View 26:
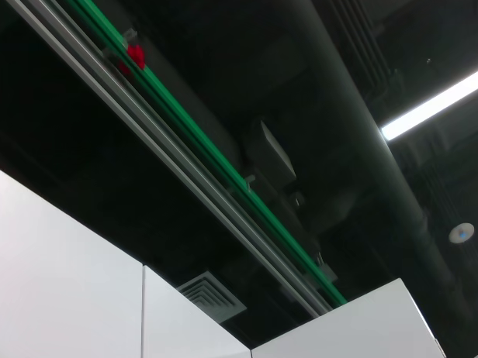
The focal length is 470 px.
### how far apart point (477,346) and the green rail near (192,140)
353 centimetres

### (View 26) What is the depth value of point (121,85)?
209 centimetres

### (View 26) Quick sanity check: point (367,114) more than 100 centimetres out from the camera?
Yep

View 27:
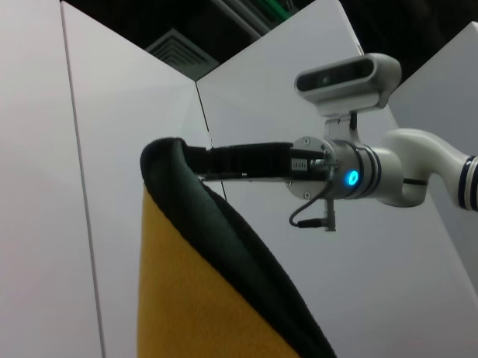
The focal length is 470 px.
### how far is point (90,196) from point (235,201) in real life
38 centimetres

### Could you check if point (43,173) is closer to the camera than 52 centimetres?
Nope

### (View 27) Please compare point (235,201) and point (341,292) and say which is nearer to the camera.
Point (341,292)

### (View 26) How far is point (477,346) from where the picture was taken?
431 centimetres

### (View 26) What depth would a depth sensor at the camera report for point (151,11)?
215 centimetres

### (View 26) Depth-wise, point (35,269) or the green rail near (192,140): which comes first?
Point (35,269)

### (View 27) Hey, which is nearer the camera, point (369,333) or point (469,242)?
Point (369,333)

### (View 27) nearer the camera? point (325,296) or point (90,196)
Point (90,196)

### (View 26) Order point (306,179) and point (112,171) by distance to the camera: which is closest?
Point (112,171)

